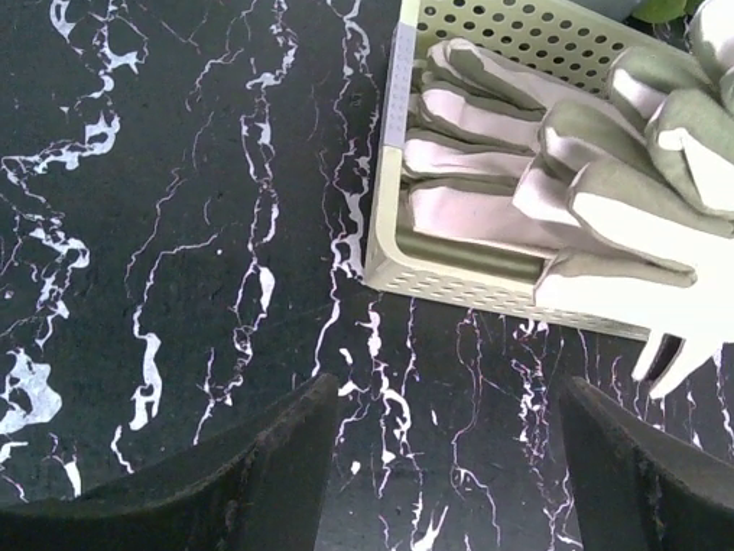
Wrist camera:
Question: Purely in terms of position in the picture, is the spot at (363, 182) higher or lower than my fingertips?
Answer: higher

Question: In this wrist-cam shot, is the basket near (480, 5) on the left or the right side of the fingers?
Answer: right

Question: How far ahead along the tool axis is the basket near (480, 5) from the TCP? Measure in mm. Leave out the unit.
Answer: 324

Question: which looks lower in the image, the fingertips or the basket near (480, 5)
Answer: the fingertips

